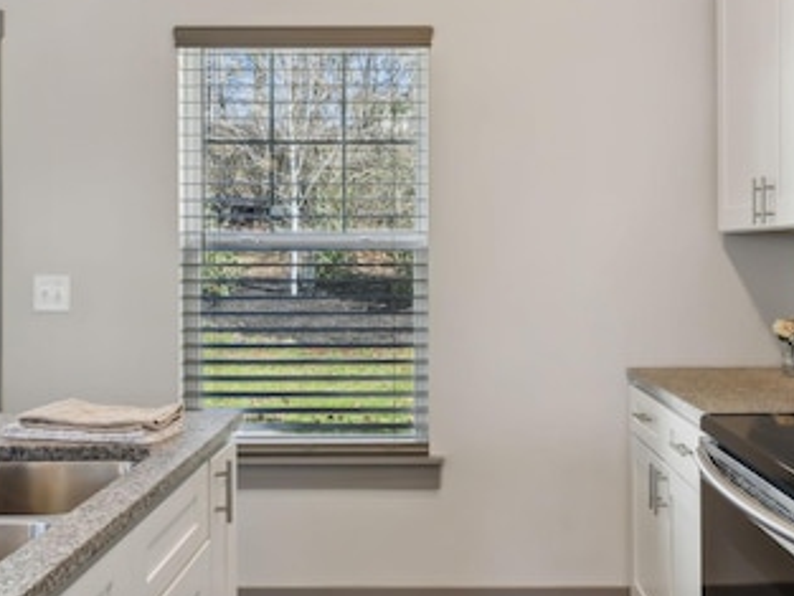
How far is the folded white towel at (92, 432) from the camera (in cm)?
180.6
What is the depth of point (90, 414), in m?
1.84
